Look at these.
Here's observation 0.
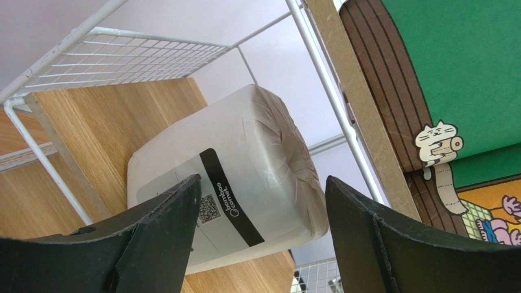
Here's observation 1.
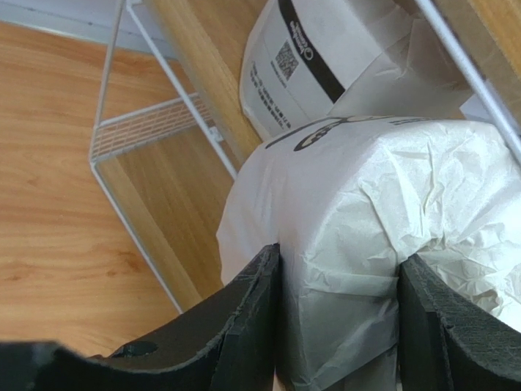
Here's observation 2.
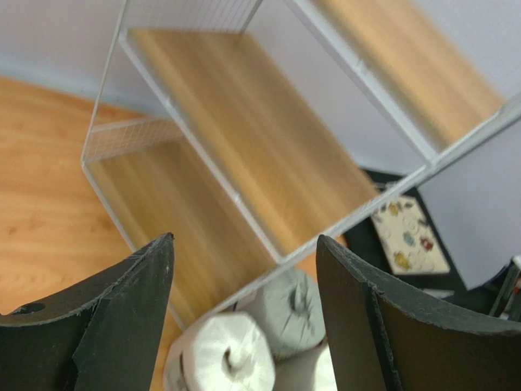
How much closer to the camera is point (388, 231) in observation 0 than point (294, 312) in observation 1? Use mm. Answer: 42
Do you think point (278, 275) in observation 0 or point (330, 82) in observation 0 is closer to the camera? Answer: point (330, 82) in observation 0
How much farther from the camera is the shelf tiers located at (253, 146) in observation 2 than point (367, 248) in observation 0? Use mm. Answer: 276
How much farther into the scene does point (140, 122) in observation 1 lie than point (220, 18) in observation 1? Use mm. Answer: 218
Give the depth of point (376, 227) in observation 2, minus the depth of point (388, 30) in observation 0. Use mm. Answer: 682
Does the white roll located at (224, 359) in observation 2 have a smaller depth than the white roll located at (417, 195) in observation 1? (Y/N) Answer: N
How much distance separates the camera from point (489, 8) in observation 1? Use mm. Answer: 126
